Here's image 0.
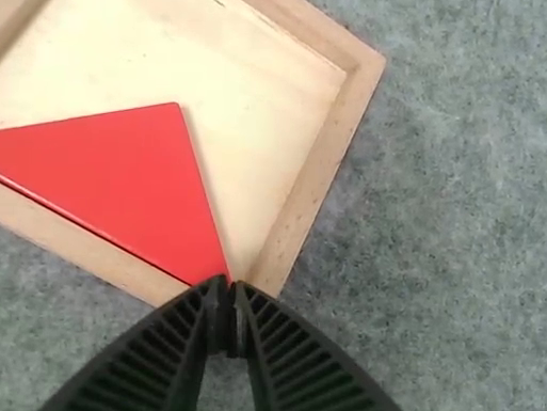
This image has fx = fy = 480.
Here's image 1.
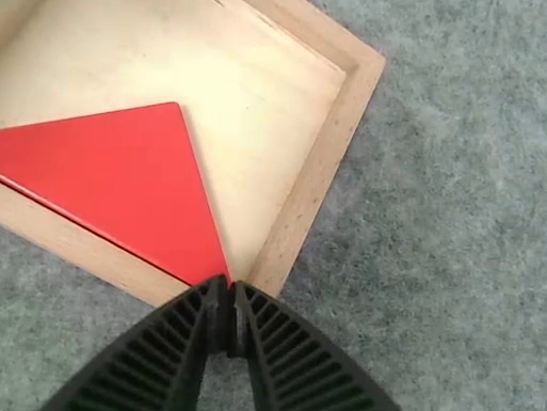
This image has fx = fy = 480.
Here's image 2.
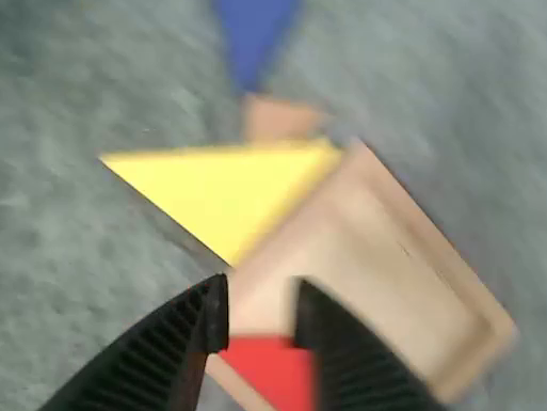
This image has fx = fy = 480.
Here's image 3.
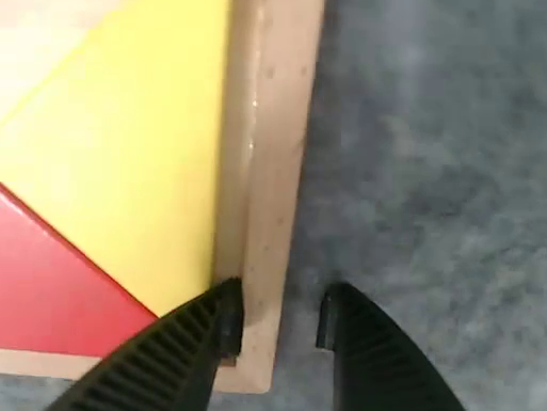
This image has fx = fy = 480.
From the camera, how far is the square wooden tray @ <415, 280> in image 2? The depth is 23.4 cm.
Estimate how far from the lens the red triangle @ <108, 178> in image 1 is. 14.1 cm from the camera.
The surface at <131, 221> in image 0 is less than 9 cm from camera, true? No
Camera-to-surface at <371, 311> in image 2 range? Looks like 23.2 cm.
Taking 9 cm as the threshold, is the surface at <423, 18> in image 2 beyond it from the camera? Yes
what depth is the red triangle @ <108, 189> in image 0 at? Maybe 14.6 cm.
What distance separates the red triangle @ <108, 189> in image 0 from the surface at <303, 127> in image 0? ~7.4 cm
